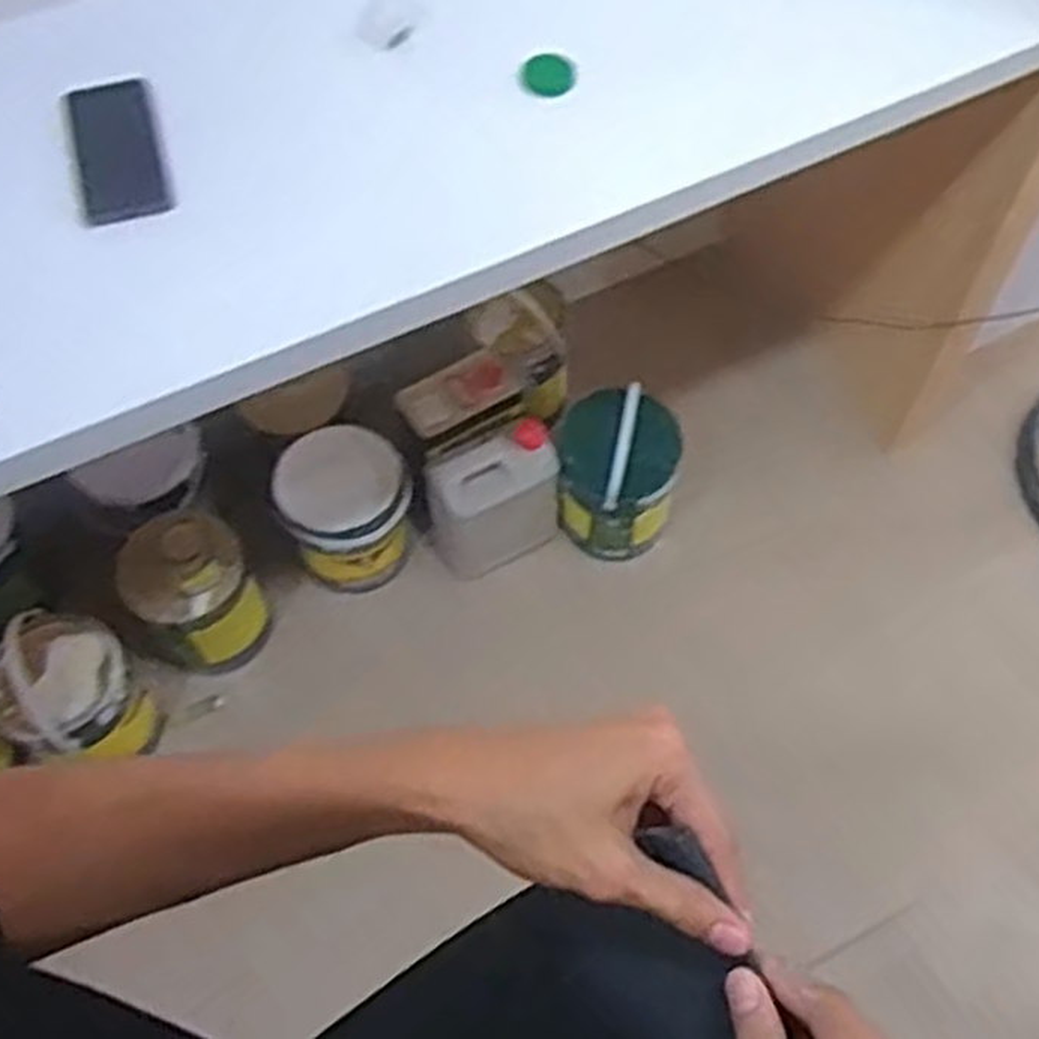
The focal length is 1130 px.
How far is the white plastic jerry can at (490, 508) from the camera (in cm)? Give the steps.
Endpoints: (429, 531), (557, 472)
Actual size: about 20.2 cm
Apparent size = sqrt((557 - 429)^2 + (531 - 472)^2) = 141 px
Depth = focal length * actual size / apparent size = 1130 * 20.2 / 141 = 161.9 cm
